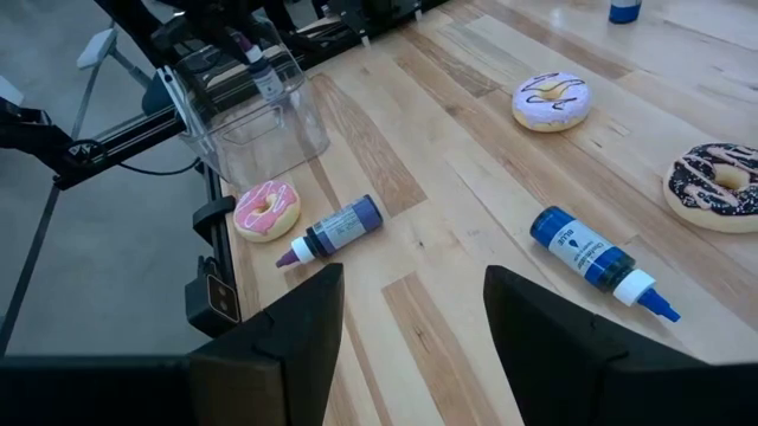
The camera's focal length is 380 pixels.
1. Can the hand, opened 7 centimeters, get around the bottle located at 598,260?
yes
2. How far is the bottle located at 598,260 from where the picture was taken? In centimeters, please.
Close to 29.2 centimeters.
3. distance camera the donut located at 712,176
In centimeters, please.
The donut located at 712,176 sits about 31.4 centimeters away.
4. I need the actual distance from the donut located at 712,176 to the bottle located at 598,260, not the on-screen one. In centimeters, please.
Close to 12.8 centimeters.
